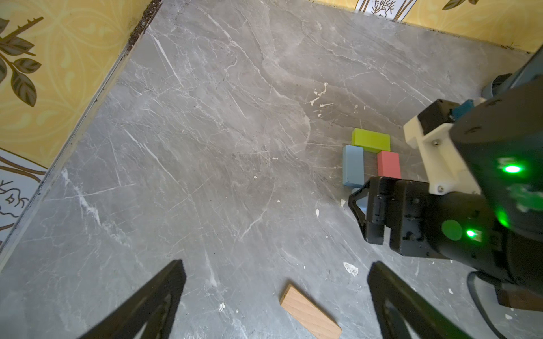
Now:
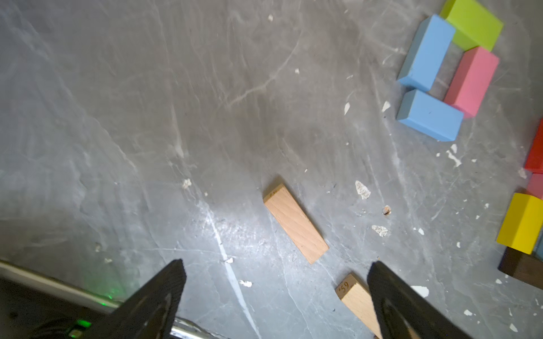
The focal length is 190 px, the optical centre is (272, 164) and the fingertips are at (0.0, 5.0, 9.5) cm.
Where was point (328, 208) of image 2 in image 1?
[331, 293]
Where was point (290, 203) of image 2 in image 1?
[299, 298]
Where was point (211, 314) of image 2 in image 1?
out of view
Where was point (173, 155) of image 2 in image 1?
[209, 287]
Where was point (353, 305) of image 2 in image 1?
out of view
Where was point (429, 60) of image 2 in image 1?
[355, 169]
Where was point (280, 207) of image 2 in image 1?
[293, 304]
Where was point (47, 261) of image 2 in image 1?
out of view
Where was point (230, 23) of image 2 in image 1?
[233, 188]
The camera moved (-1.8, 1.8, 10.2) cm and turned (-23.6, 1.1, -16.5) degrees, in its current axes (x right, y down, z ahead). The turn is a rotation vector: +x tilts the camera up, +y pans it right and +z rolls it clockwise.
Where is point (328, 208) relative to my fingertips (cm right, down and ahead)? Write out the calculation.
Match in image 1: (331, 293)
Lens distortion: small, but non-square pixels can throw off triangulation
Depth by eye ≈ 19.9 cm
Right of the camera ≈ 5.8 cm
Down from the camera ≈ 4.4 cm
Offset = (right, down, depth) − fingertips = (5.8, 4.4, 19.9) − (0.0, 5.0, 9.5) = (5.8, -0.6, 10.4) cm
Would the fingertips close on that exact spot? no
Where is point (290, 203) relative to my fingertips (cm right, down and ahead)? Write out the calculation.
Match in image 1: (299, 298)
Lens distortion: small, but non-square pixels can throw off triangulation
Depth by eye ≈ 17.6 cm
Right of the camera ≈ 1.6 cm
Down from the camera ≈ 3.4 cm
Offset = (right, down, depth) − fingertips = (1.6, 3.4, 17.6) − (0.0, 5.0, 9.5) = (1.6, -1.6, 8.1) cm
Would the fingertips close on that exact spot? no
